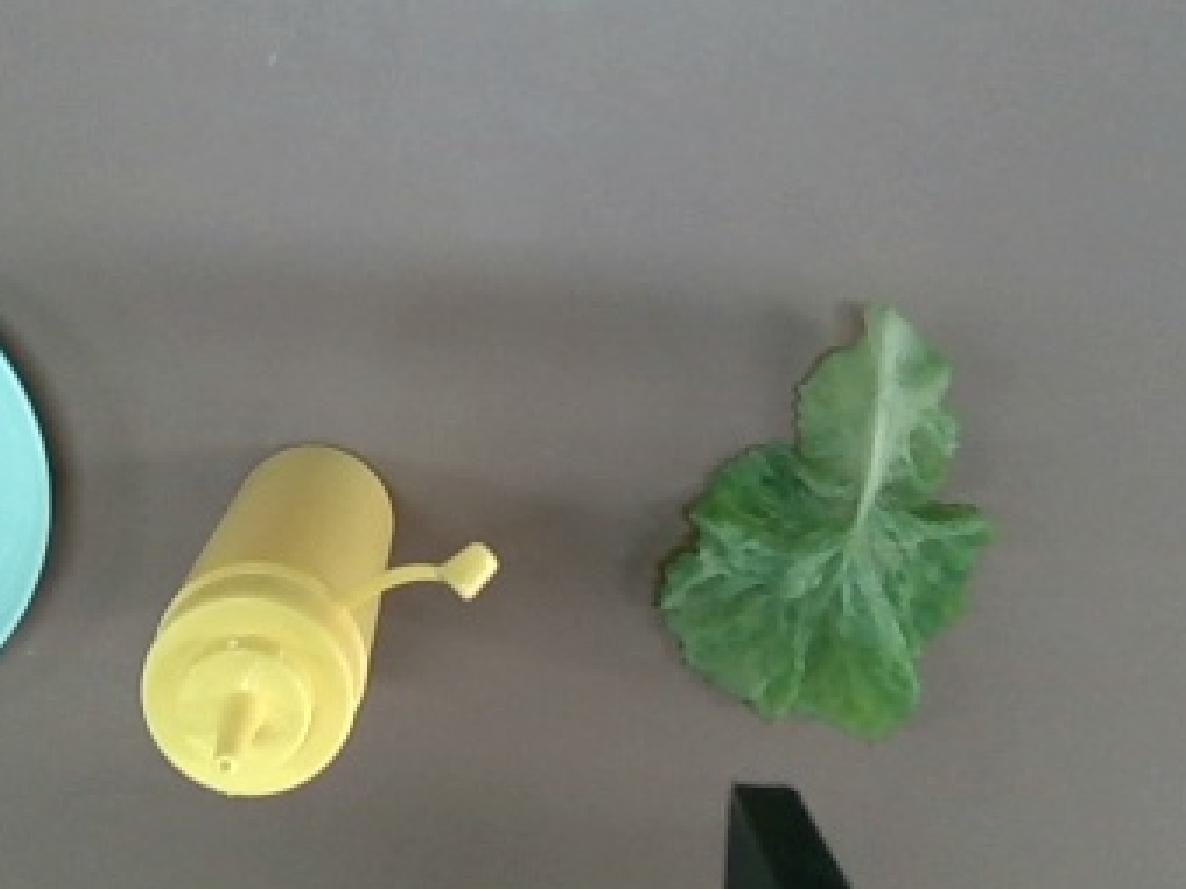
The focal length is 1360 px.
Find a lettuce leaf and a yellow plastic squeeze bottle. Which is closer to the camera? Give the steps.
Lettuce leaf: at (823, 565), depth ~ 52.3 cm
Yellow plastic squeeze bottle: at (257, 670), depth ~ 36.1 cm
Depths: 36.1 < 52.3
Answer: yellow plastic squeeze bottle
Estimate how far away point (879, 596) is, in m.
0.525
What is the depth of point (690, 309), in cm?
52.5
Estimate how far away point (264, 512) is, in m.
0.456
